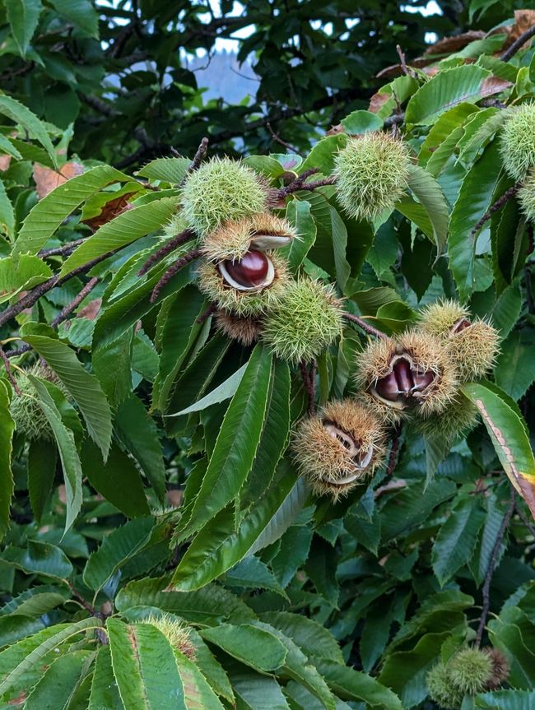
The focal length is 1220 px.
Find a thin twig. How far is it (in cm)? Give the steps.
Position in the image: (492, 568)
Endpoints: (476, 647), (512, 489)
Size in the image = √((512 - 476)² + (647 - 489)²) = 162 px
True size ≈ 14.3 cm
Distance = focal length × true size / size in the image = 1220 × 14.3 / 162 = 107.7 cm
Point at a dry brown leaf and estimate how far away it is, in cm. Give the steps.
Position in the image: (109, 211)
Endpoints: (88, 225), (135, 193)
Size in the image = √((135 - 88)² + (225 - 193)²) = 57 px
True size ≈ 4.0 cm
Distance = focal length × true size / size in the image = 1220 × 4.0 / 57 = 85.6 cm
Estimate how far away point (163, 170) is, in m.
0.77
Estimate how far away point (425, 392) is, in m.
0.72
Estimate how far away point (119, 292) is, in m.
0.72
